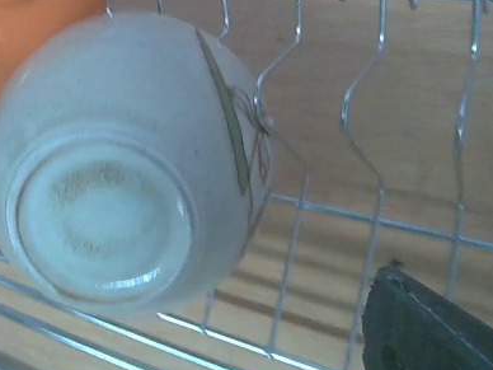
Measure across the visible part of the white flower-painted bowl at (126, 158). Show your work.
Real size ≈ 10.5 cm
Opposite edges: (88, 311), (162, 15)
Size in the image = sqrt((162 - 88)^2 + (311 - 15)^2) = 305 px
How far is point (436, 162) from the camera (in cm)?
22.8
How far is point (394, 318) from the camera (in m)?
0.08
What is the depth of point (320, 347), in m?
0.22
